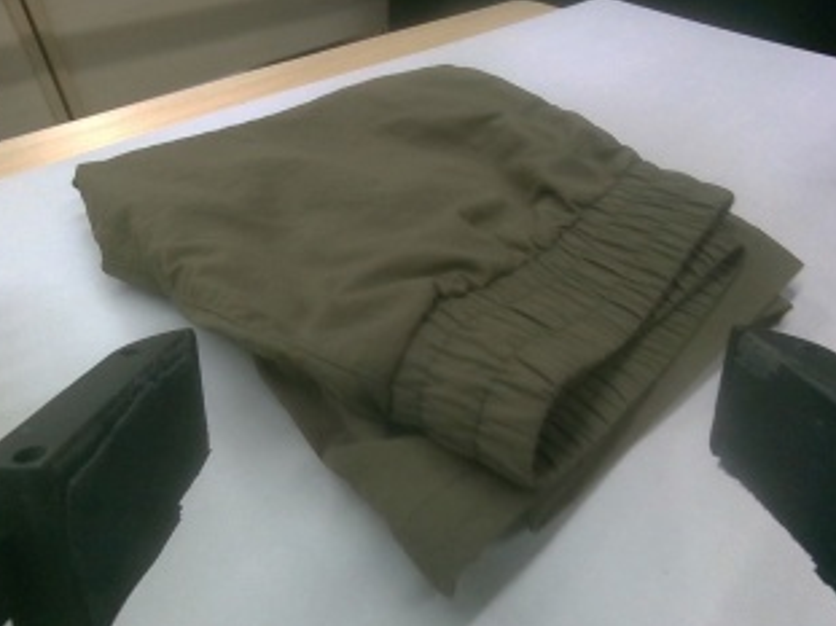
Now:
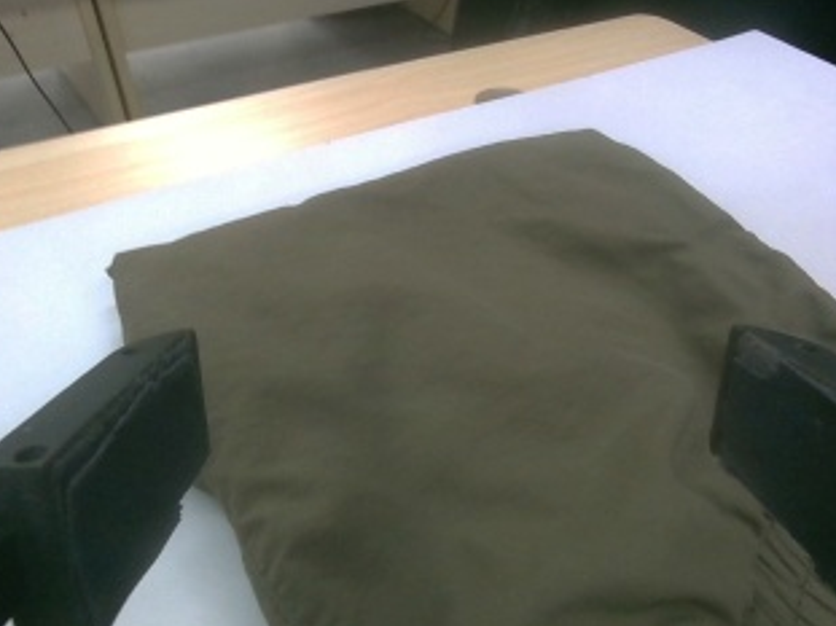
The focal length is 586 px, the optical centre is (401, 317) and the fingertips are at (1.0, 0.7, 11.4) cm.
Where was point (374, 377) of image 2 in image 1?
[268, 207]
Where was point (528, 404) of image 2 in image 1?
[376, 212]
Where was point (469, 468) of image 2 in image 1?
[332, 247]
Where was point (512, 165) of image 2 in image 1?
[378, 90]
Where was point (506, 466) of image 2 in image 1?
[358, 243]
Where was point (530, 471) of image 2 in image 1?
[373, 242]
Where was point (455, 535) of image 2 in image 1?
[319, 275]
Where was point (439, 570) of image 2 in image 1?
[305, 288]
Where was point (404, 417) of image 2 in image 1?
[289, 228]
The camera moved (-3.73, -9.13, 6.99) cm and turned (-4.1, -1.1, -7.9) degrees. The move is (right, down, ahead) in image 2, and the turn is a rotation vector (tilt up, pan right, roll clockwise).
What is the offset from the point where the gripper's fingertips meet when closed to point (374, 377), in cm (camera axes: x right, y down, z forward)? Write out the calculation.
Same point in image 1: (268, 207)
Lens distortion: small
Without the rotation = (268, 207) rotated by (4.1, 1.1, 7.9) degrees = (297, 147)
Disparity in y = 147 - 377 = -230 px
Pixels from centre = 147 - 317 = -170 px
Depth = (focal length * move down - pixels from centre * move ahead) / disparity = (586 * (-9.13) - (-170) * 6.99) / (-230) = (-5350.18 - (-1188.3)) / (-230) = -4161.88 / (-230) = 18.1 cm
Right of the camera = (x - centre x) * depth / focal length = (374 - 401) * 18.1 / 586 = -0.8 cm
Down from the camera = (y - centre y) * depth / focal length = (377 - 317) * 18.1 / 586 = 1.9 cm
Offset = (right, down, depth) - fingertips = (-0.8, 1.9, 18.1) - (1.0, 0.7, 11.4) = (-1.8, 1.2, 6.7) cm
Between the fingers? no
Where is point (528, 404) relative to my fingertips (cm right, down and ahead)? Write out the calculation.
Same point in image 1: (376, 212)
Lens distortion: small
Without the rotation = (376, 212) rotated by (4.1, 1.1, 7.9) degrees = (405, 167)
Disparity in y = 167 - 404 = -237 px
Pixels from centre = 167 - 317 = -150 px
Depth = (focal length * move down - pixels from centre * move ahead) / disparity = (586 * (-9.13) - (-150) * 6.99) / (-237) = (-5350.18 - (-1048.5)) / (-237) = -4301.68 / (-237) = 18.2 cm
Right of the camera = (x - centre x) * depth / focal length = (528 - 401) * 18.2 / 586 = 3.9 cm
Down from the camera = (y - centre y) * depth / focal length = (404 - 317) * 18.2 / 586 = 2.7 cm
Offset = (right, down, depth) - fingertips = (3.9, 2.7, 18.2) - (1.0, 0.7, 11.4) = (2.9, 2.0, 6.8) cm
Between the fingers? no
